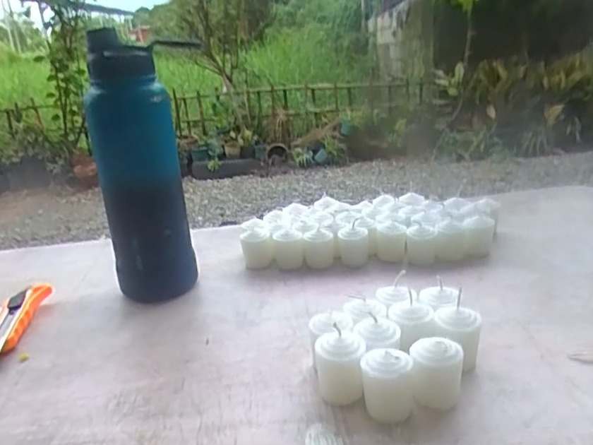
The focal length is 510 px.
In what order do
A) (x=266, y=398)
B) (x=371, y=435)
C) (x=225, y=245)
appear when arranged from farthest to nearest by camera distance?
(x=225, y=245) → (x=266, y=398) → (x=371, y=435)

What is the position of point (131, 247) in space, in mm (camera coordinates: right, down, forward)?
(-183, 28, 571)

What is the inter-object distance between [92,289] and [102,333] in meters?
0.116

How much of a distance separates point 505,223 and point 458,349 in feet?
1.380

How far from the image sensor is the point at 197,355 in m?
0.476

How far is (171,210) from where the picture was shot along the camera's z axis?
0.576m

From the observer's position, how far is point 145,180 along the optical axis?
22.12 inches

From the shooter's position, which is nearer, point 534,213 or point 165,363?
point 165,363

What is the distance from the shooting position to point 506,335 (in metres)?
0.475

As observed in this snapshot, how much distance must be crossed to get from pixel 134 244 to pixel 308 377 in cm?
25.5

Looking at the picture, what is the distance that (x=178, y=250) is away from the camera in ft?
1.961

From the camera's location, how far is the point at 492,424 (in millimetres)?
368

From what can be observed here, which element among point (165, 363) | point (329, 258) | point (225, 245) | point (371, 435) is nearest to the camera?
point (371, 435)

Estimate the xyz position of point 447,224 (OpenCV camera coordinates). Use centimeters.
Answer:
(19.8, 0.2, 67.2)

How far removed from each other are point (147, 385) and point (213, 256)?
299 mm

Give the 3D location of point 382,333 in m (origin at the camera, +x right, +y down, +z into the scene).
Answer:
(0.068, 0.089, 0.410)

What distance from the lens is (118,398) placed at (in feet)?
1.390

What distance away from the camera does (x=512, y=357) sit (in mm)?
442

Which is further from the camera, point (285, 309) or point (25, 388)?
point (285, 309)

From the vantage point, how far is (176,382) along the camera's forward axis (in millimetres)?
440

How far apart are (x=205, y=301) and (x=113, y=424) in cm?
21.1

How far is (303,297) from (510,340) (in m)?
0.216

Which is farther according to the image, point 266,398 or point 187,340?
point 187,340
